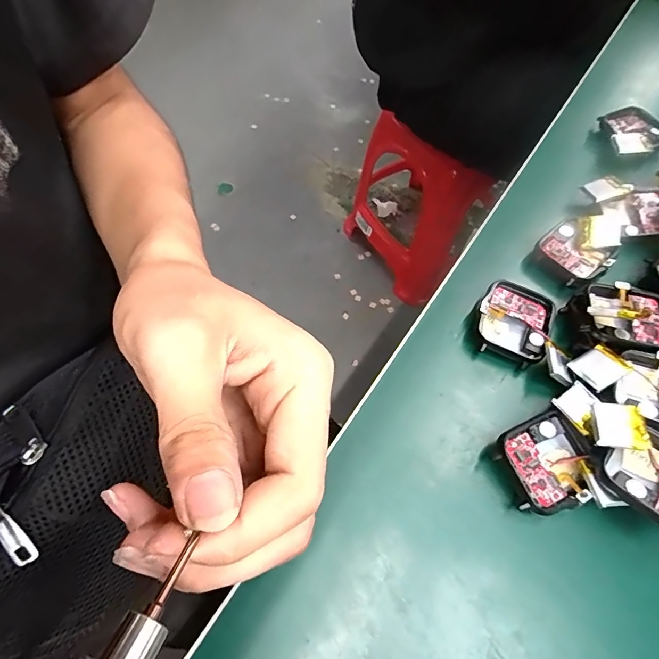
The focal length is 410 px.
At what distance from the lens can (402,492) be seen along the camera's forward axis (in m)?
0.19

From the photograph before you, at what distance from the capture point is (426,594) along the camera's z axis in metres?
0.17

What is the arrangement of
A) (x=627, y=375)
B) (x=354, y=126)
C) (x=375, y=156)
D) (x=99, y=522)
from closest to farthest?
(x=627, y=375)
(x=99, y=522)
(x=375, y=156)
(x=354, y=126)

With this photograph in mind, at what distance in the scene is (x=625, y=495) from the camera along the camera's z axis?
0.17 metres

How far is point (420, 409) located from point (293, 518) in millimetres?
111

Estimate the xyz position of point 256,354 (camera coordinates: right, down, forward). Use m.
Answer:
(-0.024, 0.008, 0.134)

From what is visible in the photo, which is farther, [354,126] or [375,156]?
[354,126]

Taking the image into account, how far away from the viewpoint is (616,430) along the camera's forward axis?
0.18 m

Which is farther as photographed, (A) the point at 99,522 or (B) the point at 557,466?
(A) the point at 99,522

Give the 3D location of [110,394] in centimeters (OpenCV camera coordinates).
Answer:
(-12.8, 3.8, 24.3)

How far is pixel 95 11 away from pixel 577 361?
316mm

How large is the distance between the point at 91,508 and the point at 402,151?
818 millimetres

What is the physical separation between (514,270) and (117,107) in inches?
11.25

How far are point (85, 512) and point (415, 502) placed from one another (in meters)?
0.18

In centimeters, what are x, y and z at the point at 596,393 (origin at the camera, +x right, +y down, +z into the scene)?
(12.6, 3.0, 19.5)

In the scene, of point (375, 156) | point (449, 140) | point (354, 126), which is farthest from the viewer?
point (354, 126)

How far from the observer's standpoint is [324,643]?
160mm

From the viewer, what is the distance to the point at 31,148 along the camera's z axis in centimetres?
23.9

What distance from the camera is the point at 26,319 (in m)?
0.24

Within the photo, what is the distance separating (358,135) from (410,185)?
26.3 centimetres

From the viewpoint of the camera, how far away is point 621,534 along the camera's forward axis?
0.585 feet

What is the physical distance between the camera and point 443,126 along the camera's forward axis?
2.016ft

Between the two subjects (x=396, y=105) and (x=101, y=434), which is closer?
(x=101, y=434)
